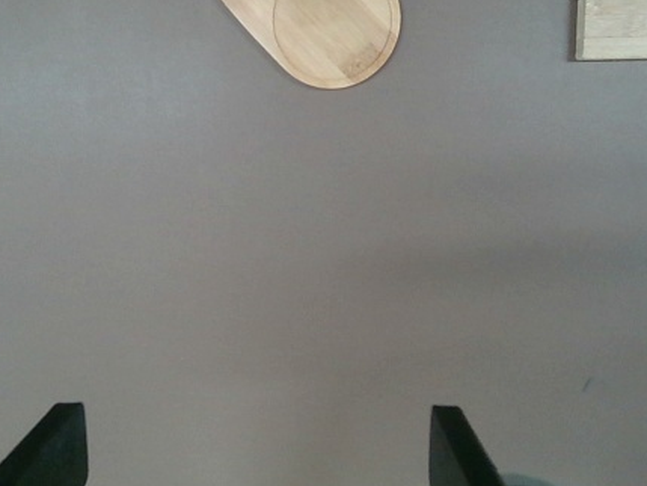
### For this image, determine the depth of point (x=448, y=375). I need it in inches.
Close to 26.6 in.

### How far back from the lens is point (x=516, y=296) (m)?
Point (x=516, y=296) sits about 0.660 m away.

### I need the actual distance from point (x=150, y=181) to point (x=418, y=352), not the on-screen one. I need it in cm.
The distance is about 35.1 cm.

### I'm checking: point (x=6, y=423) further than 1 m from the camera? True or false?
false

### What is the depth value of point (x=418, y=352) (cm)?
Point (x=418, y=352) sits about 66.8 cm away.

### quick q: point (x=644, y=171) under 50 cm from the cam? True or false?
false

